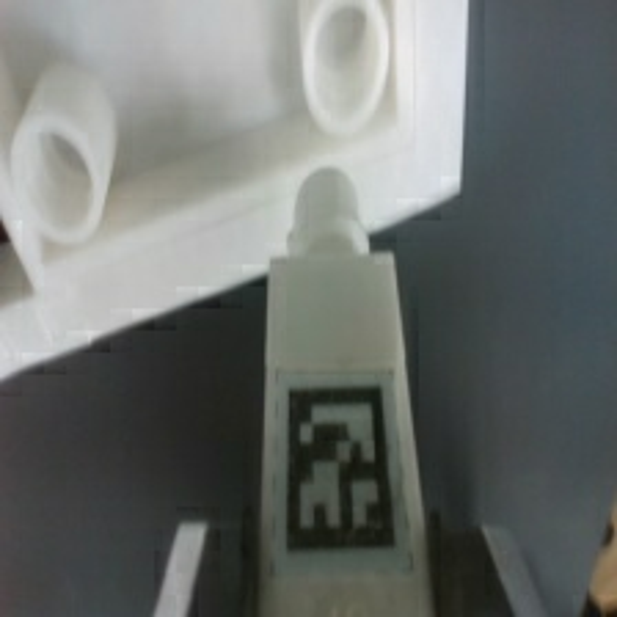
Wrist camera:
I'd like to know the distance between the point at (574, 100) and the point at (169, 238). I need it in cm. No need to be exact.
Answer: 20 cm
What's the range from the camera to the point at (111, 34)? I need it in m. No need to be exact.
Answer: 0.18 m
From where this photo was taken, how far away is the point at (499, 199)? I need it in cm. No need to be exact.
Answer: 24 cm
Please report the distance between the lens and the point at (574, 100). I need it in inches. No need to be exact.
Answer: 9 in
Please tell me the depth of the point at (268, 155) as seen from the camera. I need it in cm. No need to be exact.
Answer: 19 cm
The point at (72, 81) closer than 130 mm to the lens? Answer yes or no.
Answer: no
